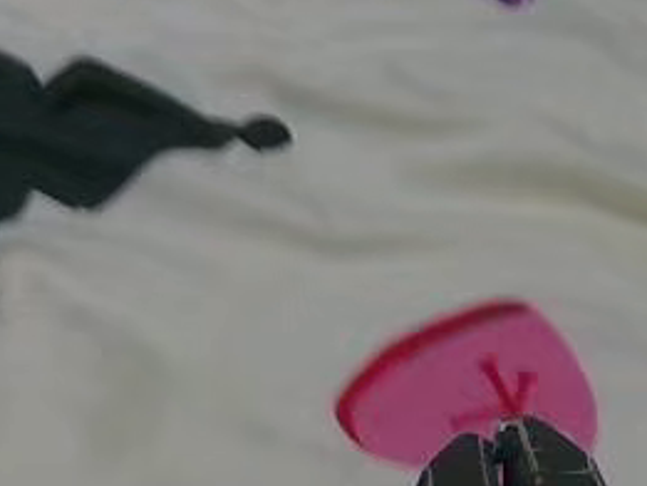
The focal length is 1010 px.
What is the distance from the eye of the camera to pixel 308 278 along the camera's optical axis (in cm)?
32.7

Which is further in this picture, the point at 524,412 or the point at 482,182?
the point at 482,182

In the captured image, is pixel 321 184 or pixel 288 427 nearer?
pixel 288 427

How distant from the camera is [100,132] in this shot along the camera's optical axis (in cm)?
37.6

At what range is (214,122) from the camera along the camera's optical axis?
0.382 m

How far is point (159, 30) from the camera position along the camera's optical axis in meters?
0.444

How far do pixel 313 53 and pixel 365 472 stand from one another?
0.204 meters

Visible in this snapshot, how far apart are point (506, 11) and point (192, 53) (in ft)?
0.435

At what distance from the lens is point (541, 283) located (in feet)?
1.024

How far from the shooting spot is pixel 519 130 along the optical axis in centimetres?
36.7

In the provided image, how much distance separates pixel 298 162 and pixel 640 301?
0.134 m

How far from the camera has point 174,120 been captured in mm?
381

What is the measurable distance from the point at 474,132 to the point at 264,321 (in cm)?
11.2

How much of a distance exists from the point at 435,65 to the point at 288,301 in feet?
0.434

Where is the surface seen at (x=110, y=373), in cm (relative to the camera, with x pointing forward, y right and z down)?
(30.6, -6.3, 3.9)

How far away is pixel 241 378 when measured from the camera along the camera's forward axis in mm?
301

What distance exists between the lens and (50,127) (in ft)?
1.239

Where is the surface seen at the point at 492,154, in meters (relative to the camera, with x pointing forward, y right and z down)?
(0.359, 0.061, -0.032)

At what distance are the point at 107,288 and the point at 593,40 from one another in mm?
214

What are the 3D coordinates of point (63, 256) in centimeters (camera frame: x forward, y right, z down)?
(34.1, -8.4, 0.5)
